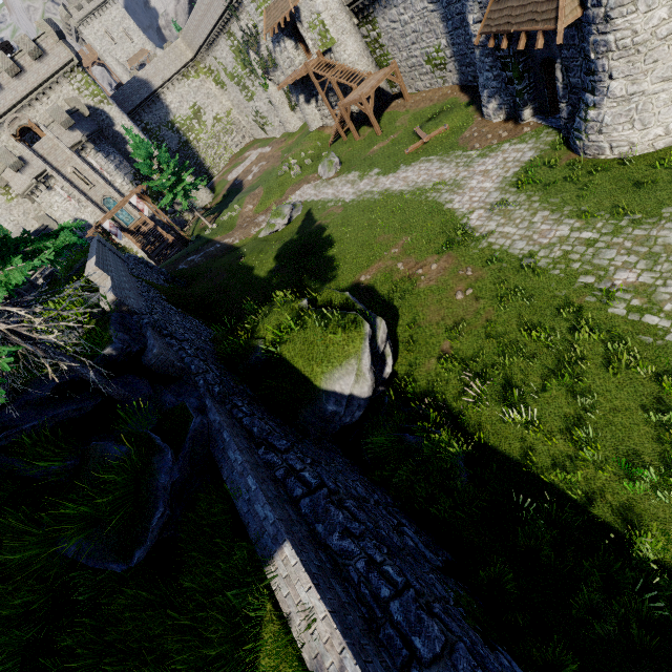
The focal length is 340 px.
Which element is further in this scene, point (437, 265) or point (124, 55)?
point (124, 55)

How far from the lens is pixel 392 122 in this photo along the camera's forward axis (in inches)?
1078

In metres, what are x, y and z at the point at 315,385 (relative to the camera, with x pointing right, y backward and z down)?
(-0.54, -8.89, 1.32)

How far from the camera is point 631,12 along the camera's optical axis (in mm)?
9648

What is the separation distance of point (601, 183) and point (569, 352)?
7.39 metres

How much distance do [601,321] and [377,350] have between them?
6.14 meters

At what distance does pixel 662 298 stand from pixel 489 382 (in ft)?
15.8

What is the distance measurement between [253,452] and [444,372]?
6590mm

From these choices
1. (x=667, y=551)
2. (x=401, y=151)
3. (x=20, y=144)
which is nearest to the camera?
(x=667, y=551)

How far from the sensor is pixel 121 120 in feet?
139

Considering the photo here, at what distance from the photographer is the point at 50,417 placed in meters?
6.30

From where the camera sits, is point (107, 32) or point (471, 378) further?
point (107, 32)

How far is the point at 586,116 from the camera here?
12430 mm

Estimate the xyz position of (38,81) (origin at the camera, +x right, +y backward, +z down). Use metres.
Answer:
(-32.95, -37.19, -28.18)

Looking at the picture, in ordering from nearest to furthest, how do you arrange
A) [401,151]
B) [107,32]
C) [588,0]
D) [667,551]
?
[667,551] → [588,0] → [401,151] → [107,32]

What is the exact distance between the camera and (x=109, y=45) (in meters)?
70.1

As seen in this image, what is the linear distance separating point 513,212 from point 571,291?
5046 mm

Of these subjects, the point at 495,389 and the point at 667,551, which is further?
the point at 495,389

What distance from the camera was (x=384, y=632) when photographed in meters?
4.38

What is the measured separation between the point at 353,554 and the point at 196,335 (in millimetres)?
10502

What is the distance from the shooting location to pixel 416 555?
6246 millimetres

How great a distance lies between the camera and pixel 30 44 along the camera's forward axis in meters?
35.7

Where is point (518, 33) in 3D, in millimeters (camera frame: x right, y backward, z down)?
(7798, -14383, -12967)
